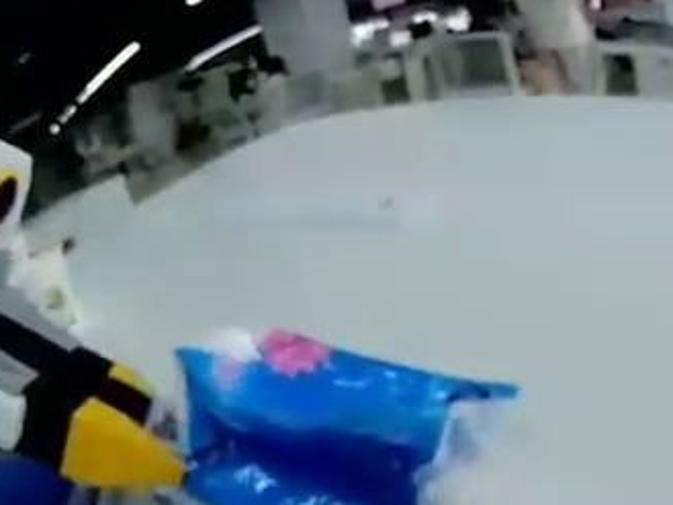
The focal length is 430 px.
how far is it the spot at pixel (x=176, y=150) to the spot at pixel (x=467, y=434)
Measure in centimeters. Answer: About 547.6 cm.
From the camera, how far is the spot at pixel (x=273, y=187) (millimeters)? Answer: Looks like 568 mm.
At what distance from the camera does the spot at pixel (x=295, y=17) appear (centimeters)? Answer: The depth is 451.2 cm.
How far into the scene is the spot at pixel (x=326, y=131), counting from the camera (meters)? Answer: 0.864 m from the camera.
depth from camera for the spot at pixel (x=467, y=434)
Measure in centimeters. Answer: It's 14.4 cm away.
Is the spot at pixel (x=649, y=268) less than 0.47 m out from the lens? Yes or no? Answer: yes
